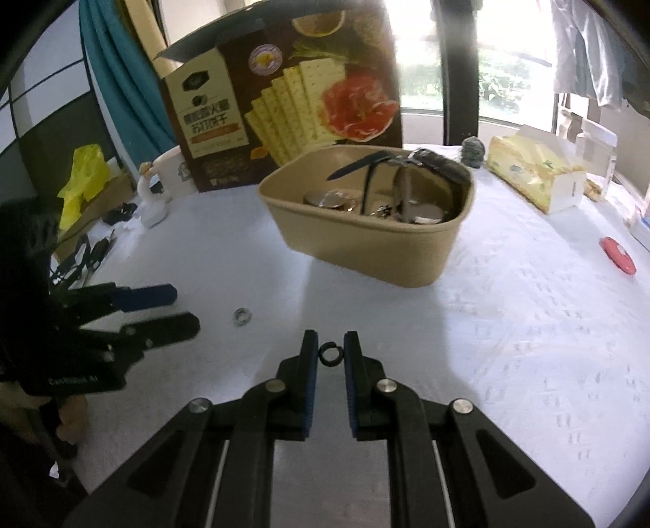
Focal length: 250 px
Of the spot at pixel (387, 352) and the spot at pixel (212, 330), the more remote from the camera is the spot at pixel (212, 330).
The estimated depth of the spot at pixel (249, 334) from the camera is 160 millimeters.
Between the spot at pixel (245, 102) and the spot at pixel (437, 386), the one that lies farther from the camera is the spot at pixel (245, 102).
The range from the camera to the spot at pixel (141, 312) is 191 millimeters.
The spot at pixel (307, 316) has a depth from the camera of 164 millimeters.
